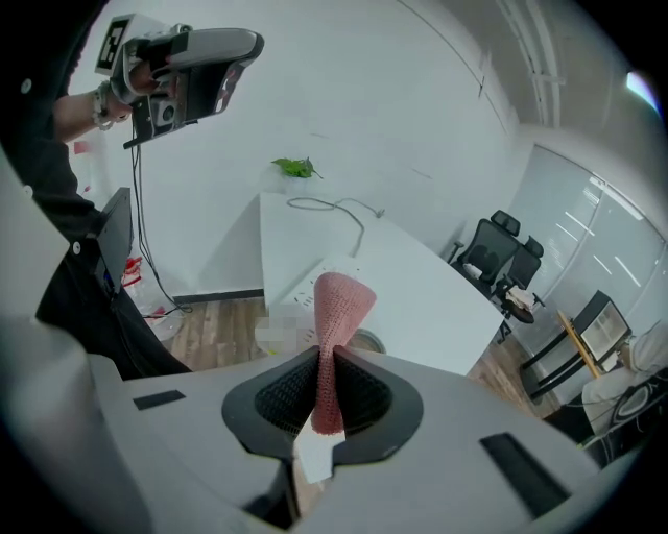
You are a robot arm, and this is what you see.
Compute the depth of the spot at x=391, y=211 in camera coordinates. Answer in inches. Answer: Approximately 43.1 inches.
i need the depth for the spot at x=216, y=362
Answer in inches. Answer: It's roughly 27.4 inches from the lens.
How far into the scene is the spot at x=293, y=209, counting from the camera in inches? Answer: That's 22.2 inches.
Find the depth of the spot at x=400, y=200. Answer in inches. Answer: Around 41.7 inches.
